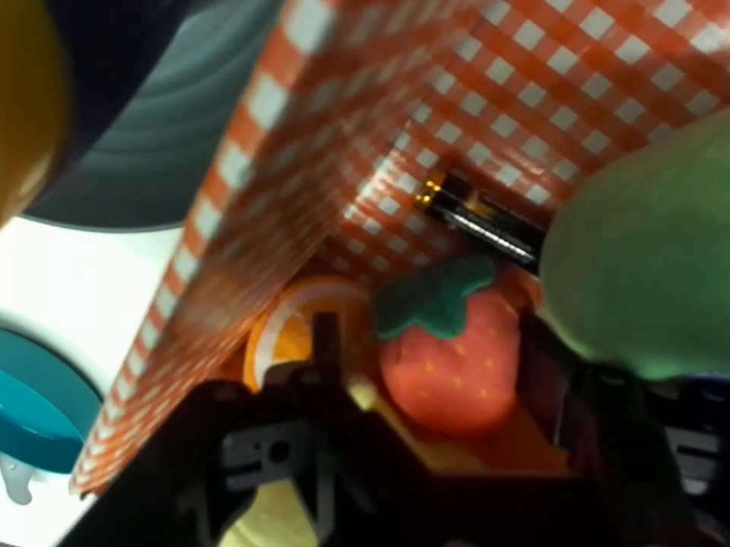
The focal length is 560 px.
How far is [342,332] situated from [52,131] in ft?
0.299

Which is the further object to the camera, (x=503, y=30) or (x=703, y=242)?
(x=503, y=30)

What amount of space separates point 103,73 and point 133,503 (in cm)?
7.3

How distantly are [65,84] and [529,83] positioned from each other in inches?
4.18

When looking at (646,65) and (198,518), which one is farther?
(646,65)

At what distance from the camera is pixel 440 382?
5.73 inches

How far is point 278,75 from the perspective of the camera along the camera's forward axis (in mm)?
60

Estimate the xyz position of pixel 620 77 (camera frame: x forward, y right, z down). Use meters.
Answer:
(0.137, 0.059, -0.046)

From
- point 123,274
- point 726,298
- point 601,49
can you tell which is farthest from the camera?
point 123,274

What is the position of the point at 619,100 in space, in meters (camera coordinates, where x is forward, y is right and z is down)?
(0.140, 0.061, -0.042)

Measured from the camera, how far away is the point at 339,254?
0.625 feet

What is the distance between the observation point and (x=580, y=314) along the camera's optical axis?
0.420 ft

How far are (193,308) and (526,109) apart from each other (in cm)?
10.0

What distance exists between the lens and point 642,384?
0.434ft

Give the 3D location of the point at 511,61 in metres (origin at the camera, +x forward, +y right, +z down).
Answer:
(0.140, 0.035, -0.052)

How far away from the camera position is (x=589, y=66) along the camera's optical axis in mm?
136

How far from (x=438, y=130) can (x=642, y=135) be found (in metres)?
0.049

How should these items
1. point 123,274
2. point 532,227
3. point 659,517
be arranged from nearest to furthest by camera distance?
1. point 659,517
2. point 532,227
3. point 123,274

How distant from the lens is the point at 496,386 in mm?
147

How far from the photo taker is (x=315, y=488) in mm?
110

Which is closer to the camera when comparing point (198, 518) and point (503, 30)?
point (198, 518)

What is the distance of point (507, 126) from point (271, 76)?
4.02 inches

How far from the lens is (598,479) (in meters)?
0.091
